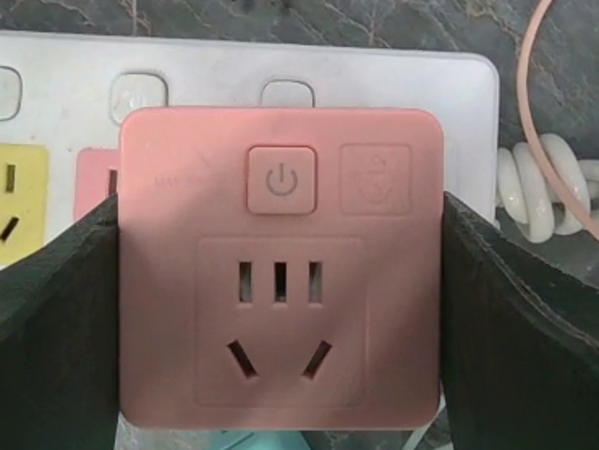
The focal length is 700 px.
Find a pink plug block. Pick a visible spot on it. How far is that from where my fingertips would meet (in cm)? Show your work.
Where the fingertips would meet: pixel (284, 207), depth ≈ 14.9 cm
Pink plug block: pixel (280, 198), depth ≈ 12.4 cm
Forward = object depth − fingertip depth = 12.4 − 14.9 = -2.5 cm
Right of the fingertips ≈ 0.0 cm
Down from the fingertips ≈ -0.4 cm
Total distance = √(forward² + right² + down²) = √((-2.5)² + 0.0² + (-0.4)²) = 2.5 cm
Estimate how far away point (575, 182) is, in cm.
19.9
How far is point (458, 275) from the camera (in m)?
0.117
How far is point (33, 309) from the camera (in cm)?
8.6
